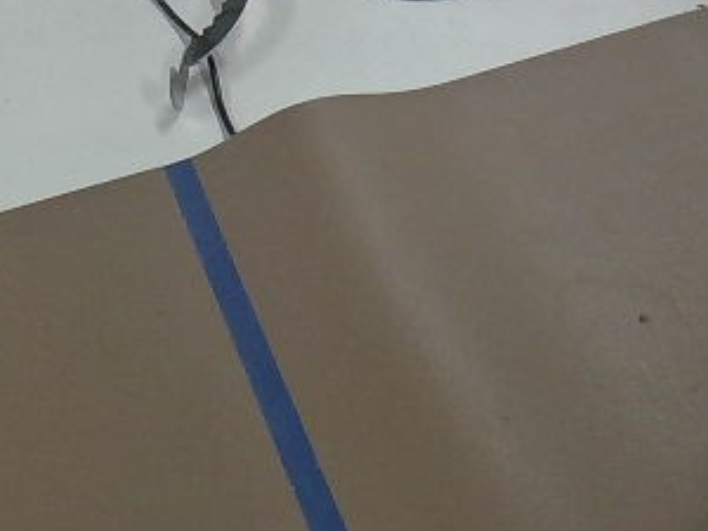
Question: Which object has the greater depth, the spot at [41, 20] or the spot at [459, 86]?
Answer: spot at [41, 20]

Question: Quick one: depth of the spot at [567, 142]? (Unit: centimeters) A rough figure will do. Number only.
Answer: 40

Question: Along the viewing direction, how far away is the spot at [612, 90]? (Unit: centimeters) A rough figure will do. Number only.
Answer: 42

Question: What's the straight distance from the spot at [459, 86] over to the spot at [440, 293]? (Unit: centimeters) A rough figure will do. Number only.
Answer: 9

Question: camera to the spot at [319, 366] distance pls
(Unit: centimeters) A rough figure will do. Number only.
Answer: 34

